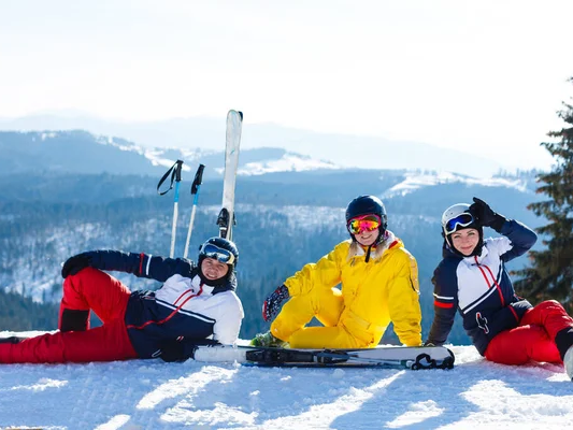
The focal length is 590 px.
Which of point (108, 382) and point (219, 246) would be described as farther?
point (219, 246)

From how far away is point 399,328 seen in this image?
4503mm

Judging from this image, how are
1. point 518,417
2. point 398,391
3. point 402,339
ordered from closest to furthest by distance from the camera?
point 518,417 < point 398,391 < point 402,339

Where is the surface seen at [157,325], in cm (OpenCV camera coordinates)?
(-100, 86, 456)

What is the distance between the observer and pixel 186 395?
371cm

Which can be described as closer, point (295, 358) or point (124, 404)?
point (124, 404)

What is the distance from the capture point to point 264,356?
4577mm

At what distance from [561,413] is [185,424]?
6.87 feet

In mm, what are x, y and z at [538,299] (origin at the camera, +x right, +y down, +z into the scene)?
(6182, 2075, 14489)

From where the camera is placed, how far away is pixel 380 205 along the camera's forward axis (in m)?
4.78

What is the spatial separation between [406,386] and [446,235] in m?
1.24

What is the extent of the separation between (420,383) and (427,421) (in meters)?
0.84

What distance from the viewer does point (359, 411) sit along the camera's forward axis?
3467 mm

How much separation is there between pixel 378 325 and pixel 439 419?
1546 mm

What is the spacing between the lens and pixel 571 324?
13.7ft

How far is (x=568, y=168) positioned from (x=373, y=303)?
12.3 m

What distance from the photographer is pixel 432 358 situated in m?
4.49

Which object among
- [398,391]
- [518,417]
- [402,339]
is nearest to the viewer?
[518,417]

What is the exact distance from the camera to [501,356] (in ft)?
15.1

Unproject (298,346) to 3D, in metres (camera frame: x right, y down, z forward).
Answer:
(0.10, 1.08, 4.83)

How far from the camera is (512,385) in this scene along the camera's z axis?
13.0 ft

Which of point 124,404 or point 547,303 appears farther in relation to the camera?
point 547,303

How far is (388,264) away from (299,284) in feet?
2.43
